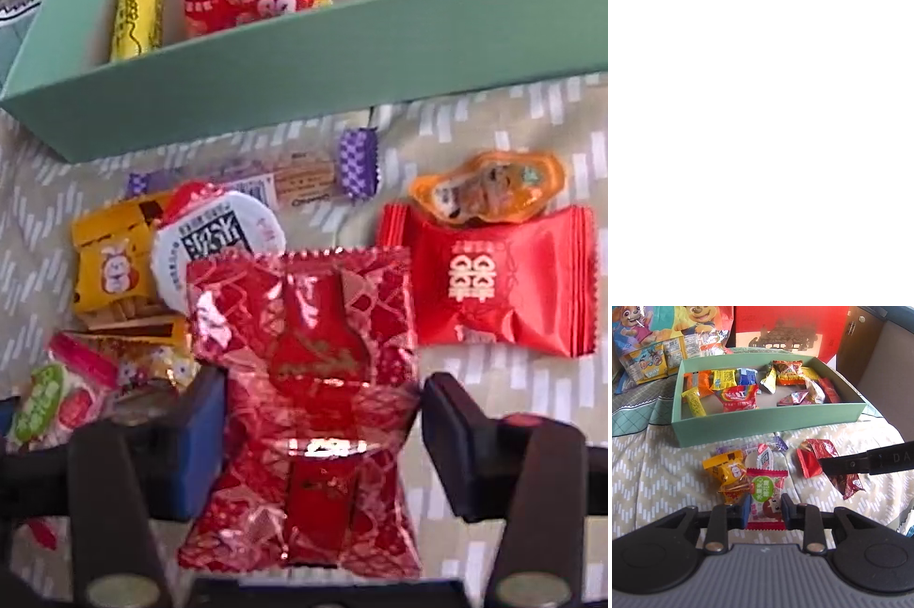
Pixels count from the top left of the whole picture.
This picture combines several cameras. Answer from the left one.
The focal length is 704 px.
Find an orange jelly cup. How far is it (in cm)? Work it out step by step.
Location: (488, 185)
Endpoints: (408, 192), (565, 183)
Apparent span = √((565 − 408)² + (192 − 183)²) = 157 px
Actual span ≈ 5.3 cm
Depth = focal length × actual span ÷ apparent span = 704 × 5.3 ÷ 157 = 23.8 cm
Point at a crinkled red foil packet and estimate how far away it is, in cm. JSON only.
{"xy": [299, 351], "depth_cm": 13.4}
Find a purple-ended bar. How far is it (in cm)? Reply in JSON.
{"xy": [299, 173], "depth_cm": 26.6}
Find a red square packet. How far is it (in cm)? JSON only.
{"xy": [498, 284], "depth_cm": 20.6}
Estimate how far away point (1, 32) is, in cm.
46.2
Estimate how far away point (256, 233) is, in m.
0.254
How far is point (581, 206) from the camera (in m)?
0.217
